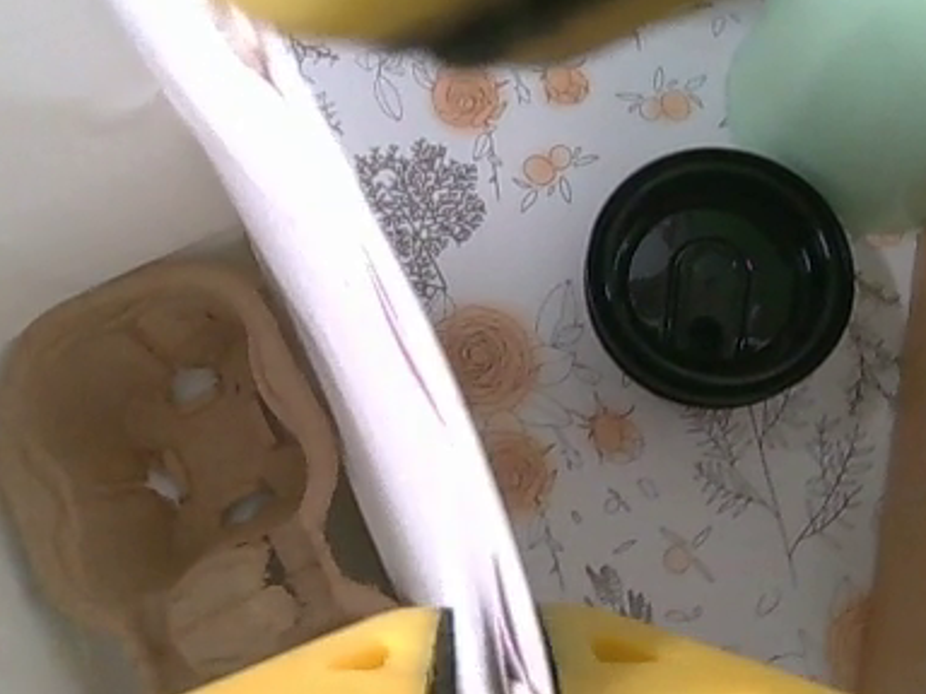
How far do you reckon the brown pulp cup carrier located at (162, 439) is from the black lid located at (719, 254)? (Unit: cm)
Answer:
Roughly 20.4 centimeters
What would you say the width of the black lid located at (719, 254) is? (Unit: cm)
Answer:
Roughly 9.0 centimeters
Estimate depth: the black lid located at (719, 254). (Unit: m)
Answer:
Roughly 0.337 meters
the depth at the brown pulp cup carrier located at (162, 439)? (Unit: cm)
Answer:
Roughly 31.8 centimeters
